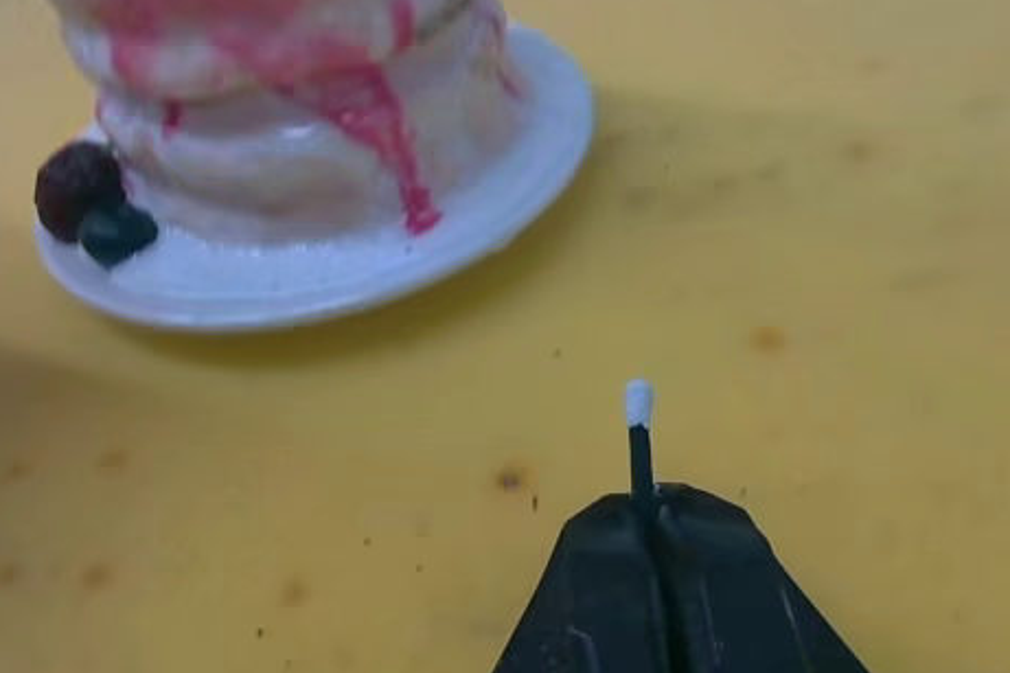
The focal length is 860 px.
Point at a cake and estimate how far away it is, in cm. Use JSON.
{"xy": [303, 75], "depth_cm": 14.2}
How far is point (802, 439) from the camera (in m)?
0.13
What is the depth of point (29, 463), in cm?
15.0
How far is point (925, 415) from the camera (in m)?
0.13
